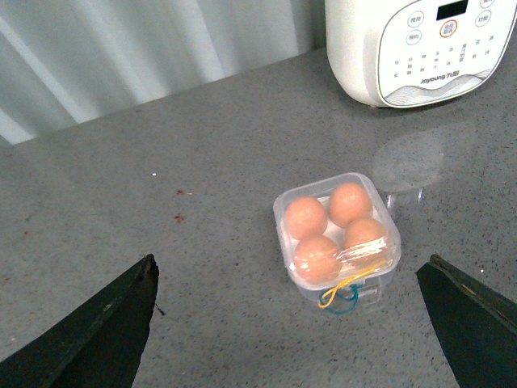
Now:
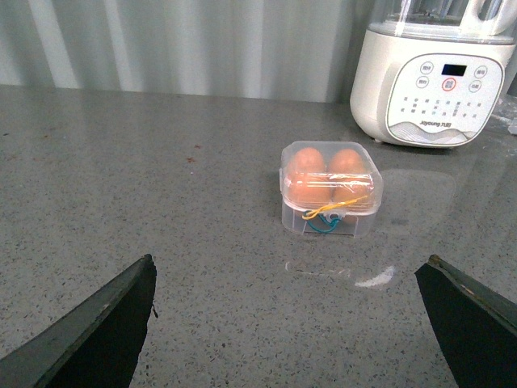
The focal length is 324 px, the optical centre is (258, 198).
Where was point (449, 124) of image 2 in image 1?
[457, 72]
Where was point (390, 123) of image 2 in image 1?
[384, 93]
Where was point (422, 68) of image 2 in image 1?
[409, 21]
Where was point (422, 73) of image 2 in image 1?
[411, 28]
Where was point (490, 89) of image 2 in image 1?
[504, 14]
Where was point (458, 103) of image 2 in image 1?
[464, 45]
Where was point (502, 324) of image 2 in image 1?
on the gripper
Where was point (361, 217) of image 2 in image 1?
[383, 275]
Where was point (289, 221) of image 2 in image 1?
[306, 294]
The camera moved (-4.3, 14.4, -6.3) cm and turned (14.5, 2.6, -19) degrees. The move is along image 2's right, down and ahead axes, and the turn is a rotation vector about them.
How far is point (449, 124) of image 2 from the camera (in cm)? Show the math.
Same point in image 1: (457, 72)
Lens distortion: small
Corrected for the turn = (457, 72) rotated by (-14.5, -2.6, 19) degrees = (446, 223)
Disparity in y = 223 - 124 = 99 px
Pixels from centre = 223 - 198 = 25 px
Depth = (focal length * move down - pixels from centre * move ahead) / disparity = (324 * 14.4 - 25 * (-6.3)) / 99 = (4665.6 - (-157.5)) / 99 = 4823.1 / 99 = 48.7 cm
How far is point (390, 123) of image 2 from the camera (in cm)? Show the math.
Same point in image 1: (384, 93)
Lens distortion: small
Corrected for the turn = (384, 93) rotated by (-14.5, -2.6, 19) degrees = (377, 219)
Disparity in y = 219 - 123 = 96 px
Pixels from centre = 219 - 198 = 21 px
Depth = (focal length * move down - pixels from centre * move ahead) / disparity = (324 * 14.4 - 21 * (-6.3)) / 96 = (4665.6 - (-132.3)) / 96 = 4797.9 / 96 = 50.0 cm
